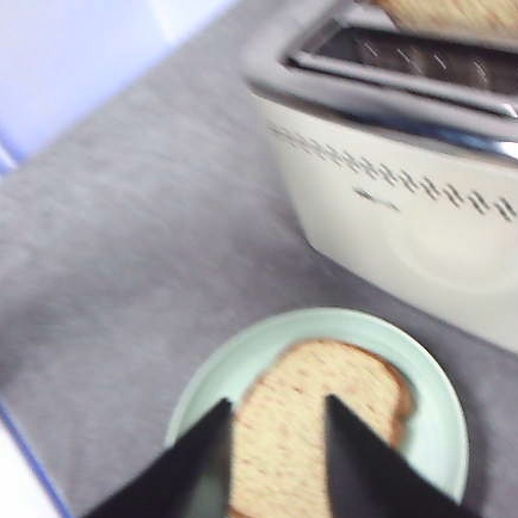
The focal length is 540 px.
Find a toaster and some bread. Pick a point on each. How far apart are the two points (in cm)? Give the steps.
Toaster: pixel (463, 167), depth ≈ 25.8 cm
Bread: pixel (278, 498), depth ≈ 33.9 cm
Gap in the image plane ≈ 21.0 cm
Depth gap = 33.9 − 25.8 = 8.1 cm
Straight-line distance = √(gap in the image plane² + depth gap²) = √(21.0² + 8.1²) = 22.5 cm
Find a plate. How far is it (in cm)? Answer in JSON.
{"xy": [435, 446], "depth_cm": 34.2}
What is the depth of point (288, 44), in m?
0.343
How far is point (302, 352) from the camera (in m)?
0.399
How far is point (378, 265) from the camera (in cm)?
39.1
